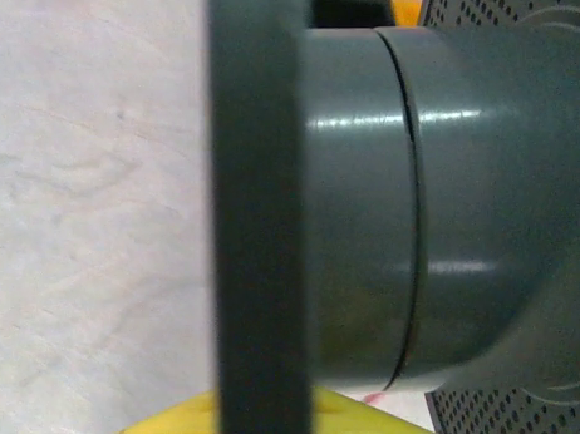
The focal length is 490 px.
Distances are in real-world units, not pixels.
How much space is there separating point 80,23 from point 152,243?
0.737 ft

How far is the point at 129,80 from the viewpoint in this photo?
455 millimetres

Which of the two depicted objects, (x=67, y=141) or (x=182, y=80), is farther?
(x=182, y=80)

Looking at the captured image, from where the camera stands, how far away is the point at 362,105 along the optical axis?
0.273 ft

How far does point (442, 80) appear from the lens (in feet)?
0.283

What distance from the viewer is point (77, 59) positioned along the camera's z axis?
0.443 metres

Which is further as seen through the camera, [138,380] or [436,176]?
[138,380]

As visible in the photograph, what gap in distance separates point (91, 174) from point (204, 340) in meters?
0.171

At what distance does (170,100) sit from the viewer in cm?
46.2

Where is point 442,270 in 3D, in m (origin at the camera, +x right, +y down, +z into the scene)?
(0.025, 0.009, 0.082)

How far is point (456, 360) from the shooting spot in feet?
0.298

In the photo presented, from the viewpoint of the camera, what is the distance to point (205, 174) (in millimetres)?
452

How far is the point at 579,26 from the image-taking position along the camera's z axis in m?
0.100

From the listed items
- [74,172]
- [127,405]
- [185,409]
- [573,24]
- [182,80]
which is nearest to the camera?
[185,409]

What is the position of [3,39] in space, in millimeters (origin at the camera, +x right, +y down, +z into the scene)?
(-255, -158, 425)

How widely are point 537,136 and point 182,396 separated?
36.4cm
